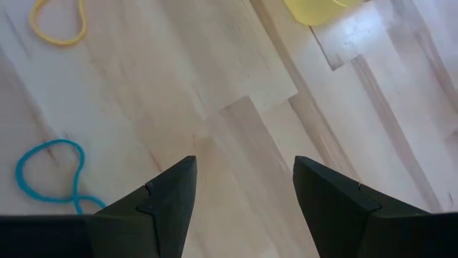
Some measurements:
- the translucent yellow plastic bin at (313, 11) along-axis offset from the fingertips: 4.7 inches
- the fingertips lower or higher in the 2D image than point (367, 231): higher
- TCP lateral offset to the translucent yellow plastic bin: right by 2.4 inches
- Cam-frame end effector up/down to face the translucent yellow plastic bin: up
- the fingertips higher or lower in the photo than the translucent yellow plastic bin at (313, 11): lower
